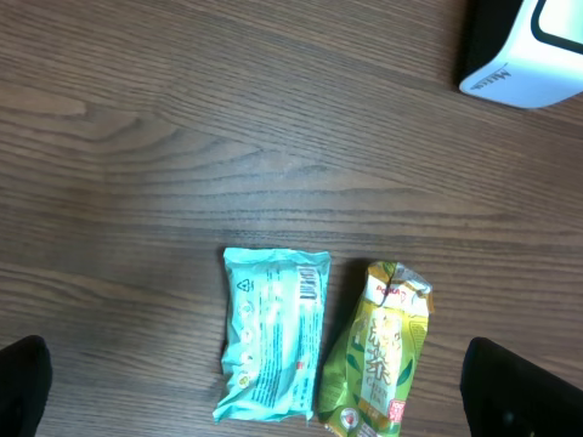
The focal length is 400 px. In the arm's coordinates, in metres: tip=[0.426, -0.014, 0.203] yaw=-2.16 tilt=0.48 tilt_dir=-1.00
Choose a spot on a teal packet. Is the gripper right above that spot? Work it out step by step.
Teal packet: at (277, 277)
Where the gripper would land: (193, 260)
Offset right in the image ≈ 0.059 m
Offset up in the image ≈ -0.011 m
Image right, in the arm's axes = (cos(yaw), sin(yaw)) = (cos(-2.16), sin(-2.16)) = (-0.556, -0.831)
Image up, in the arm's axes = (-sin(yaw), cos(yaw)) = (0.831, -0.556)
Move = offset right × image right + offset up × image up = 0.059 × (-0.556, -0.831) + (-0.011) × (0.831, -0.556) = (-0.042, -0.043) m
Target = tip + move = (0.426, -0.014) + (-0.042, -0.043) = (0.384, -0.057) m
Distance to move = √((-0.042)² + (-0.043)²) = 0.060 m
Lined up (within 0.02 m)? 0.060 ≥ 0.02, so no
